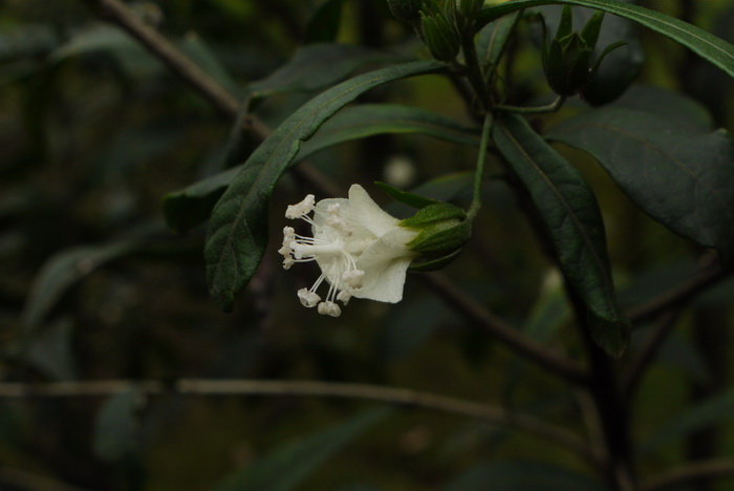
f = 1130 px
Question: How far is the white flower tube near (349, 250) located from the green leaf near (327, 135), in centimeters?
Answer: 4.9 centimeters

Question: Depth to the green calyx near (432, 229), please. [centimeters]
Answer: 20.5 centimeters

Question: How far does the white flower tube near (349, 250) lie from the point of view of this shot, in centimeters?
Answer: 21.0 centimeters

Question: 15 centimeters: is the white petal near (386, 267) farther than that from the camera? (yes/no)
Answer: yes

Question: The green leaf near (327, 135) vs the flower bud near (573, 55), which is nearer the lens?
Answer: the flower bud

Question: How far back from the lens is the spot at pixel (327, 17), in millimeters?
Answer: 302 millimeters

